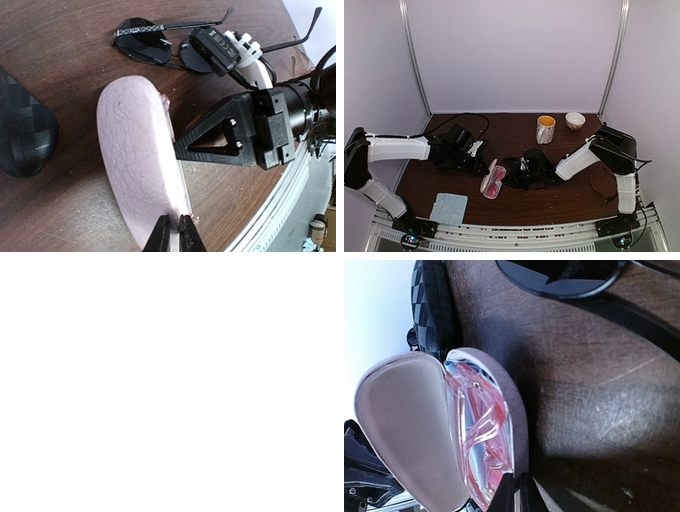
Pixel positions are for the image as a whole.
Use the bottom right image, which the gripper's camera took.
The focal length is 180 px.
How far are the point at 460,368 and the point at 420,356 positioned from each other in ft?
0.098

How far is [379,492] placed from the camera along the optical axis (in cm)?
10.4

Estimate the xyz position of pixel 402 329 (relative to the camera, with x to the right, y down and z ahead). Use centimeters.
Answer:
(-36.3, -17.8, 48.0)

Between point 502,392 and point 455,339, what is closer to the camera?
point 502,392

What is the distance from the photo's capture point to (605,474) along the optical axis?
1.92 inches

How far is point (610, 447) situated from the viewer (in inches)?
1.80

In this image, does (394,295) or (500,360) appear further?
(394,295)

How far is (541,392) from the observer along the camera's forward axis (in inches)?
2.76

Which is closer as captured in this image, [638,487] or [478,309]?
[638,487]

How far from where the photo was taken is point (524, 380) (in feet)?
0.258

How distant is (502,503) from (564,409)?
0.046 metres

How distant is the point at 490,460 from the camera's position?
0.097 metres

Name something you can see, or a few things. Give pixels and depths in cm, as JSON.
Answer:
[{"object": "translucent pink-red sunglasses", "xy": [481, 433], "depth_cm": 9.8}]

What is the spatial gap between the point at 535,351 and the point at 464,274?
9.4 centimetres

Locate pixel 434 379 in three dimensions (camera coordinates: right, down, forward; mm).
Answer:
(-55, -4, 113)

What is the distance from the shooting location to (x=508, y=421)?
0.242 feet

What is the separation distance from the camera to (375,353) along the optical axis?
447mm

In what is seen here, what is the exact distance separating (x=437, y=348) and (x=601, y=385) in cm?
12.8
